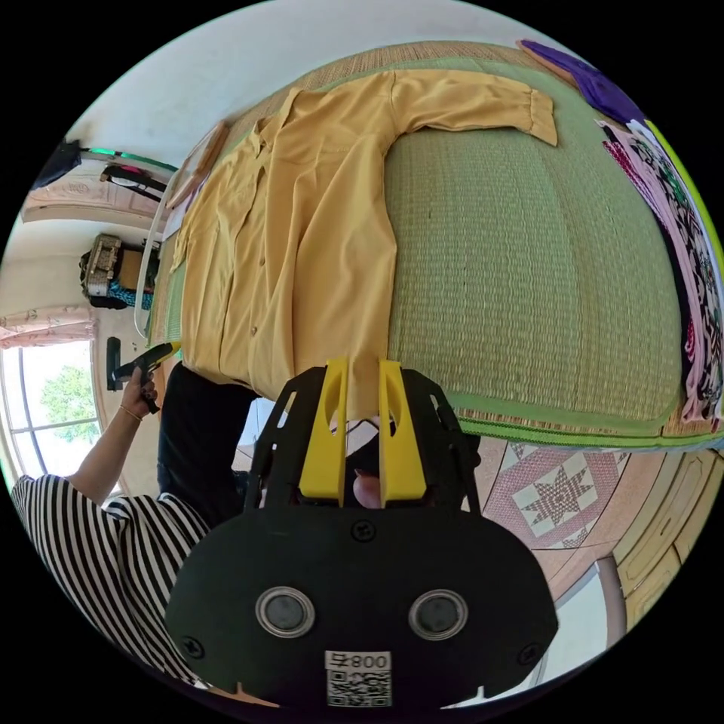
Range to the spot at pixel x=372, y=196? Tell me briefly. Maybe 18.2 centimeters.
Along the viewing direction, how far away is the spot at pixel x=324, y=230? Tell me briefly. 21.3 centimeters or so.
Quick one: the spot at pixel x=497, y=387 or the spot at pixel x=412, y=295, which is farther out from the camera? Answer in a sentence. The spot at pixel x=412, y=295 is further away.
